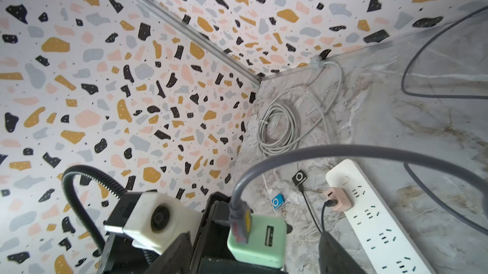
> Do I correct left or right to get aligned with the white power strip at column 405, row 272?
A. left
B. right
B
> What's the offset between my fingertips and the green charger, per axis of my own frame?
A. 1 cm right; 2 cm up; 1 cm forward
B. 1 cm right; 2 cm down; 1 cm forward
B
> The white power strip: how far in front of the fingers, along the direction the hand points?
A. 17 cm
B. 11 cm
B
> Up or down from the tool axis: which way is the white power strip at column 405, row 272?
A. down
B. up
A
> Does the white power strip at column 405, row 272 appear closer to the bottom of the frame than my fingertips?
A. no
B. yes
B
